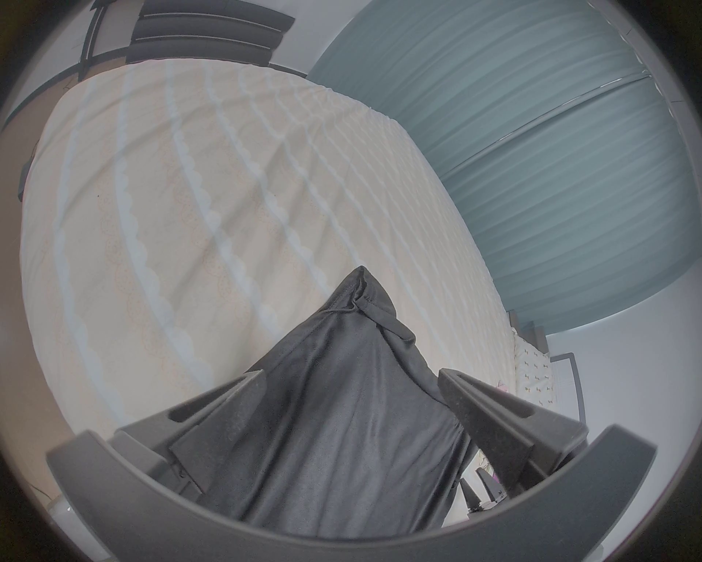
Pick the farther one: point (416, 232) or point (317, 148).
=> Point (416, 232)
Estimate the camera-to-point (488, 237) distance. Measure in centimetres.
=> 124.6 cm
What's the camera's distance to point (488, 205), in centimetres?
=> 114.6 cm
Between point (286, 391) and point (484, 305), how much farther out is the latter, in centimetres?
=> 54.7 cm
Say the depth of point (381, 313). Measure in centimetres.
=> 24.2 cm
